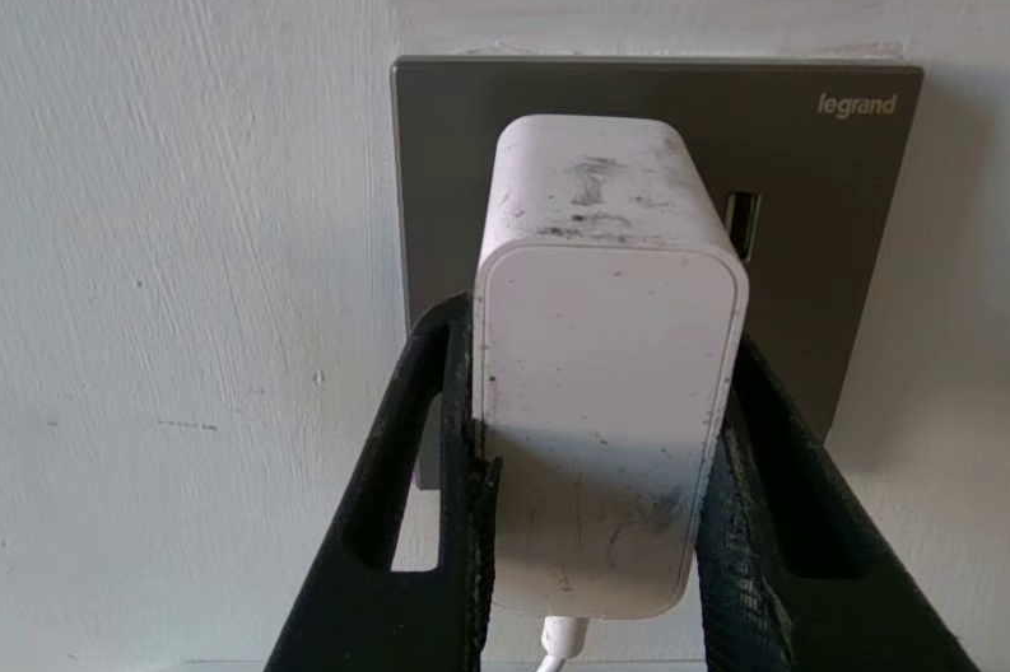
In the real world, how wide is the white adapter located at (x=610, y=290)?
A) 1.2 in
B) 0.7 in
A
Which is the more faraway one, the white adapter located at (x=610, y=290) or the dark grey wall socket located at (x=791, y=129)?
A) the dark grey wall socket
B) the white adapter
A
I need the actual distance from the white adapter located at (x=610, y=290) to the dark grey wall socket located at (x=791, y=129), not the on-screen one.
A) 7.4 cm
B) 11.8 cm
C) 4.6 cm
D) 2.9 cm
A
